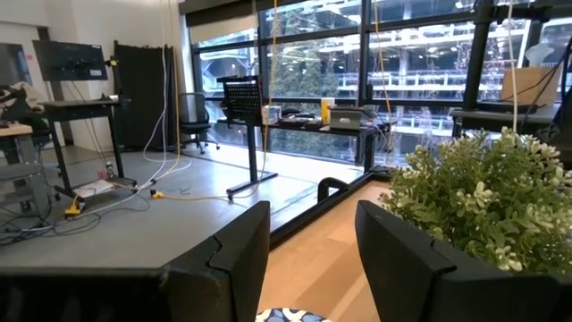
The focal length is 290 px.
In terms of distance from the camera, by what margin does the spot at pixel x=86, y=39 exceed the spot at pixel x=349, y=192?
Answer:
9.4 ft
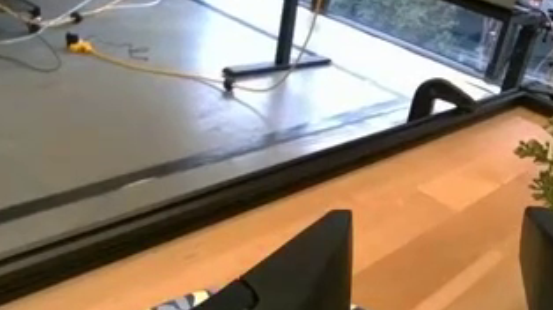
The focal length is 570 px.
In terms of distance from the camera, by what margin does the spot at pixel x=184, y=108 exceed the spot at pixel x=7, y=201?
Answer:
2.3 ft
